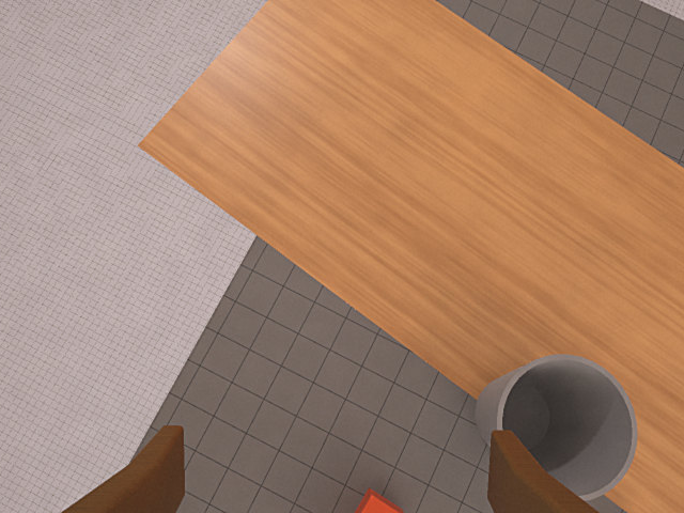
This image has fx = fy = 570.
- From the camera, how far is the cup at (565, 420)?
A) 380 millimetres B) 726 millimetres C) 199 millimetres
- A)
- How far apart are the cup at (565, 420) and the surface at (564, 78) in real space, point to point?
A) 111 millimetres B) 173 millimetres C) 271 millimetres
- C)
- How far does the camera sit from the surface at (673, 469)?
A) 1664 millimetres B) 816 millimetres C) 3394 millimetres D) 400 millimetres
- D)
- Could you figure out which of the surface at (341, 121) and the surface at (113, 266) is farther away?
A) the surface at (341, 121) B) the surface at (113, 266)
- B)
